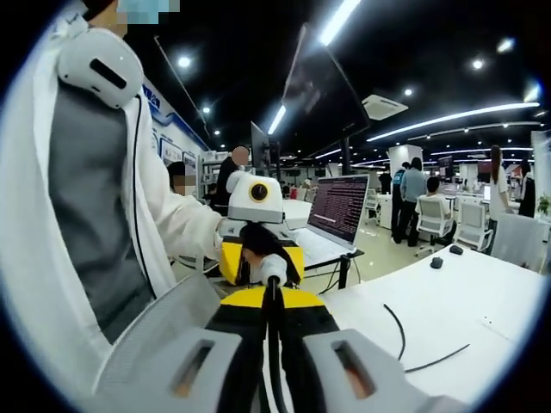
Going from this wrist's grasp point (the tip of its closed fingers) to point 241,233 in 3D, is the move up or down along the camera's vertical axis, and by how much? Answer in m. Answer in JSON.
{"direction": "up", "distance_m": 0.031}

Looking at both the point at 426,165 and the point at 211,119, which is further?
the point at 426,165

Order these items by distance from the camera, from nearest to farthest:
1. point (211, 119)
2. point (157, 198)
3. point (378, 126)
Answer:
1. point (157, 198)
2. point (211, 119)
3. point (378, 126)

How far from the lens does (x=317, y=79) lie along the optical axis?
1.490 ft

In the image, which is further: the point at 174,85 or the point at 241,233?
the point at 174,85

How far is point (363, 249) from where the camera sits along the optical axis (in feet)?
9.426

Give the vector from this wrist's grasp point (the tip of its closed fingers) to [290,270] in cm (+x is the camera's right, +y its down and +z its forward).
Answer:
(1.2, 0.5, 5.9)

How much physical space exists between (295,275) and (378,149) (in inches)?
260.26

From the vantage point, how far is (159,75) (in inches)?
62.30

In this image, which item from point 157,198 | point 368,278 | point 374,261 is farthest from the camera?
point 374,261

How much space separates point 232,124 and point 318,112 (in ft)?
13.360

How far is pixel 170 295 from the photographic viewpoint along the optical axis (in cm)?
20.9

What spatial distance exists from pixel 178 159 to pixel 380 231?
4433mm

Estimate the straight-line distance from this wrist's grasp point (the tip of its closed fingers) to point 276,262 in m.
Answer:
0.022

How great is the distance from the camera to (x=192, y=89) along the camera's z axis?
2320mm

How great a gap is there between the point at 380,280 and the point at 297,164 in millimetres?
4845

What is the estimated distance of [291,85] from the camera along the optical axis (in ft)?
2.101

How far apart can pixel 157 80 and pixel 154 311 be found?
2.797 metres

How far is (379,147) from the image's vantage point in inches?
209.11

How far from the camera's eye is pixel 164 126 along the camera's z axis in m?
2.106

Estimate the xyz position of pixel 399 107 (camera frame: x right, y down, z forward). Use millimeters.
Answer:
(2271, -1824, 2356)

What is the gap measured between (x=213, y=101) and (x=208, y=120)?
0.882m

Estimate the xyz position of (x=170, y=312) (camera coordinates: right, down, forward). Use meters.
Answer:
(-0.146, 0.147, 0.191)

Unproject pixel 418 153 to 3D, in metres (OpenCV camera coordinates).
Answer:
(4.965, -1.879, 4.623)

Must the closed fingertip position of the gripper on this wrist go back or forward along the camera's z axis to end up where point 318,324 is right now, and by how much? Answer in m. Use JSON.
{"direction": "back", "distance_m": 0.059}

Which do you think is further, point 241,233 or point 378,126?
point 378,126

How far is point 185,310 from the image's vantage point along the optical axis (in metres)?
0.221
